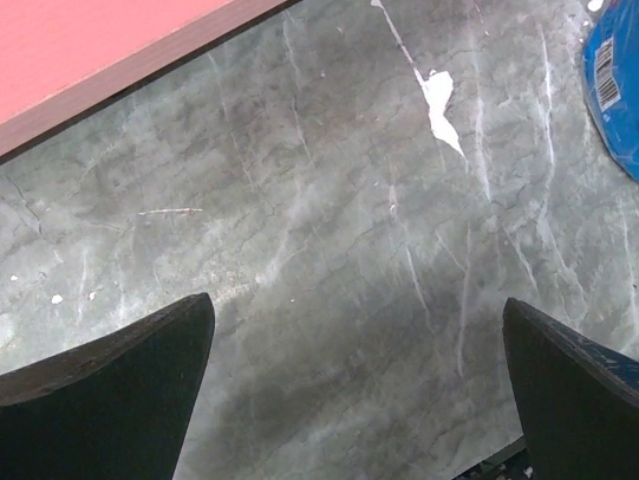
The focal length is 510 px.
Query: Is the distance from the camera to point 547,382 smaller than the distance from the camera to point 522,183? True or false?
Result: True
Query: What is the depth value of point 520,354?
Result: ~12.5 centimetres
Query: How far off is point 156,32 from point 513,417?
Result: ~17.6 centimetres
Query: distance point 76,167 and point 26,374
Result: ~10.9 centimetres
